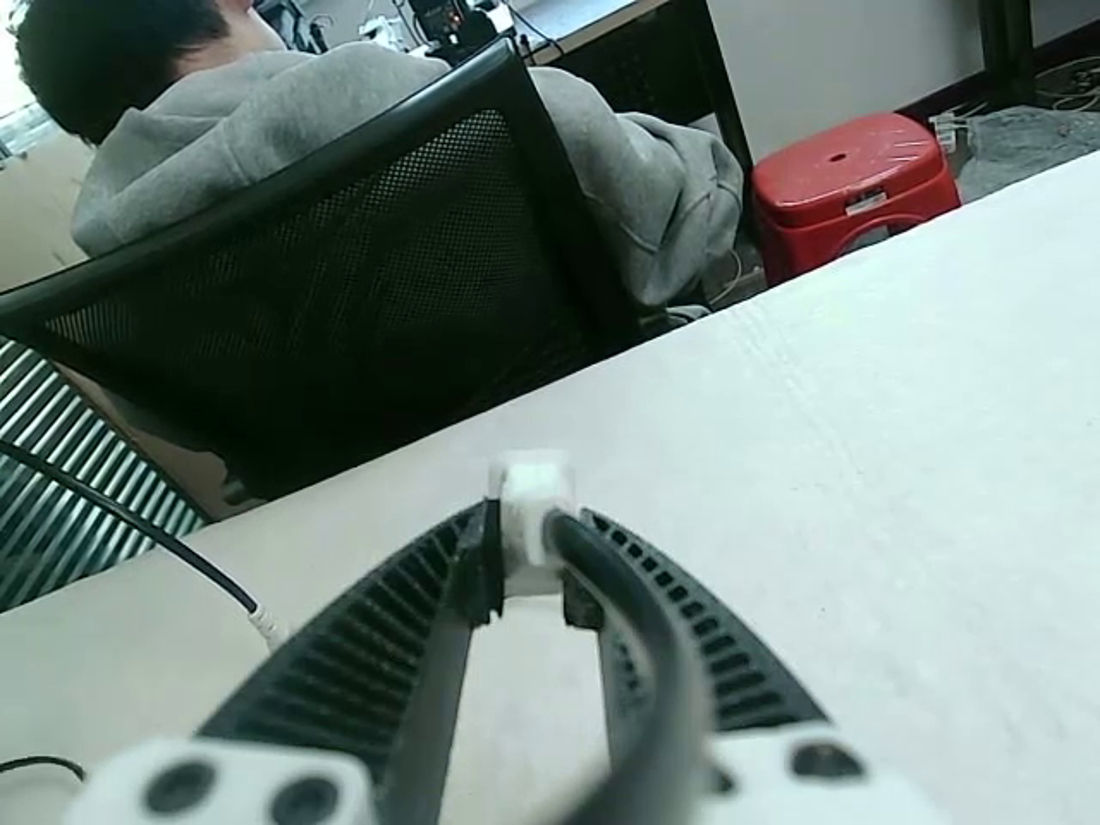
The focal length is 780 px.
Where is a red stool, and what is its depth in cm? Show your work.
Location: (851, 172)
Opposite edges: (756, 226), (941, 147)
Apparent size = sqrt((941 - 756)^2 + (226 - 147)^2) = 201 px
Actual size ≈ 23.1 cm
Distance from the camera = focal length * actual size / apparent size = 780 * 23.1 / 201 = 89.6 cm
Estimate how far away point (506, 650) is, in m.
0.342
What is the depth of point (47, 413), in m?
0.894
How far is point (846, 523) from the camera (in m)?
0.317
